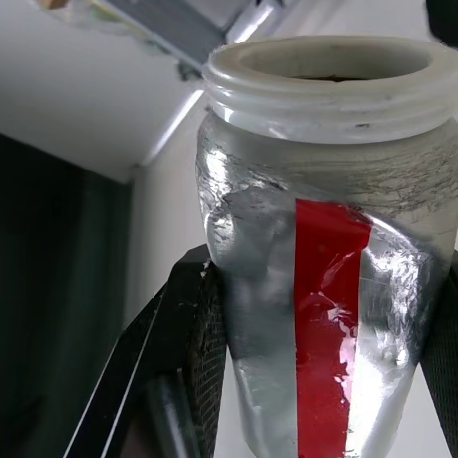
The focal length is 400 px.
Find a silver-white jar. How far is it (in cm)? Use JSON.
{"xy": [329, 162], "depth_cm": 5.9}
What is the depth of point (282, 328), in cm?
7.5
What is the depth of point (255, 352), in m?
0.082
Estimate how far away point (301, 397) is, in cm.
8.5
